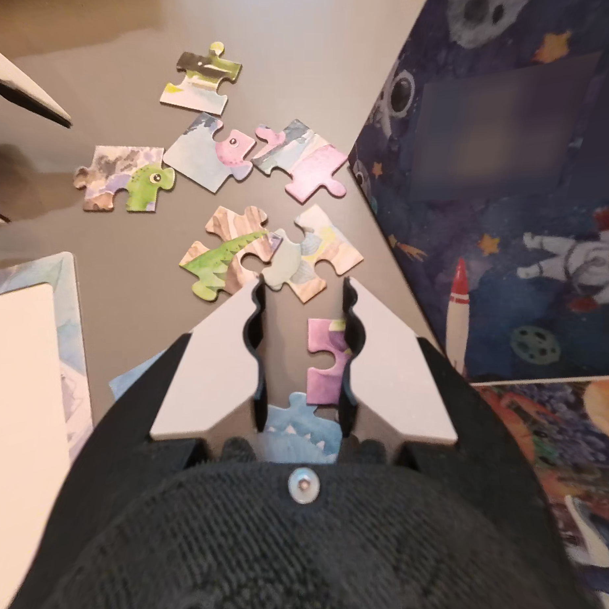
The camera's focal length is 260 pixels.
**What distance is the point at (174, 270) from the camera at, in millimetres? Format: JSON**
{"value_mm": 159}

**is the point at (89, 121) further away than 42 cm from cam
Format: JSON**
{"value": false}

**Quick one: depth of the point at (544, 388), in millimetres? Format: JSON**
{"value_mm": 105}

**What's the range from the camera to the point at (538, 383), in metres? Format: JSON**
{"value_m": 0.106}

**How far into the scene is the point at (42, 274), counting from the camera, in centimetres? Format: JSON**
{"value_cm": 15.7}

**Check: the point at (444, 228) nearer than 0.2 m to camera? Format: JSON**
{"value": true}

